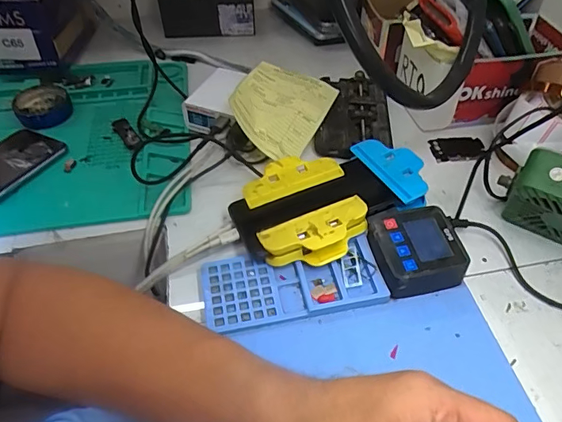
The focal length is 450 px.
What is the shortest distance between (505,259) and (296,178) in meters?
0.210

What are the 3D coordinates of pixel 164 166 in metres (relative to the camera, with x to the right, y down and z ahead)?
(-0.128, -0.049, 0.506)

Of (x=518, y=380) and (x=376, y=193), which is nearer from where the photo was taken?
(x=518, y=380)

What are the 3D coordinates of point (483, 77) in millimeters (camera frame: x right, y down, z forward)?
(230, -151, 501)

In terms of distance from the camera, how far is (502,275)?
1.318 feet

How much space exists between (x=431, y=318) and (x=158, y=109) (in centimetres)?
41.4

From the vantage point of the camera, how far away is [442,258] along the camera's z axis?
0.366m

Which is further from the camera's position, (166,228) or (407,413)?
(166,228)

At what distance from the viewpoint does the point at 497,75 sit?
0.504 m

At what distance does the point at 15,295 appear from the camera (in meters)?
0.324

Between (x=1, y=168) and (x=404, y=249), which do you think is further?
(x=1, y=168)

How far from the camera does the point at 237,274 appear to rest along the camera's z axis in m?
0.392

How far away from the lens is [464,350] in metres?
0.348

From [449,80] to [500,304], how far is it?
22.1 centimetres

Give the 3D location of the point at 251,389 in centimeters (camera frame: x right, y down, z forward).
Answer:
(-1.6, 10.0, 25.5)

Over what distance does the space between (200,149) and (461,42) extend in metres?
0.295

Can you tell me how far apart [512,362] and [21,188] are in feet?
1.642

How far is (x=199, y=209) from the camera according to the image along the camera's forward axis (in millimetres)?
463

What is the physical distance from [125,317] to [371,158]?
0.273 metres

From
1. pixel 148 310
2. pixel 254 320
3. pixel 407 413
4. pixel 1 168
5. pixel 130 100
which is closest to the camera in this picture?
pixel 407 413

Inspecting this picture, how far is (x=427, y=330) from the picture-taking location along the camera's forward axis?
0.356m

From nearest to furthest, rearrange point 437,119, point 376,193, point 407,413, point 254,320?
point 407,413 < point 254,320 < point 376,193 < point 437,119

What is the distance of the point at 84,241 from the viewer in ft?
1.473
